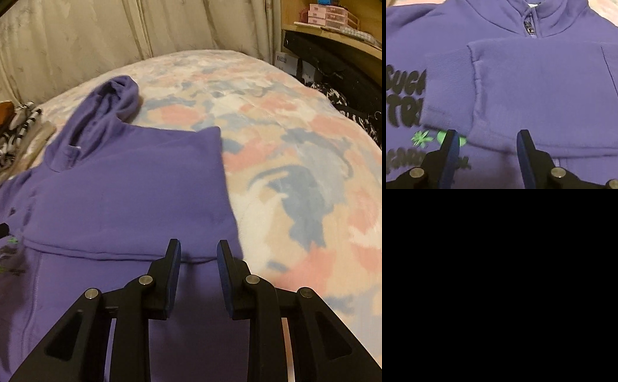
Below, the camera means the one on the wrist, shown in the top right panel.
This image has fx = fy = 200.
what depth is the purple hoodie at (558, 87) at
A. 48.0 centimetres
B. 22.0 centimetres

B

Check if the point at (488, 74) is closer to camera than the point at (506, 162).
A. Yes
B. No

B

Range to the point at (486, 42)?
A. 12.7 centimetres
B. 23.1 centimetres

B

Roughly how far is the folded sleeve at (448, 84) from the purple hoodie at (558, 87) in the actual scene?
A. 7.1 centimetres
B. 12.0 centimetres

B

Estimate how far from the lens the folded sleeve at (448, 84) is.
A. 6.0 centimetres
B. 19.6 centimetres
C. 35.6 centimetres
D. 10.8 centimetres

B

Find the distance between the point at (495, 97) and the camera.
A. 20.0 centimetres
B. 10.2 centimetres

A

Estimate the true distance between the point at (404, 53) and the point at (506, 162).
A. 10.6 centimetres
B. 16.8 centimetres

B

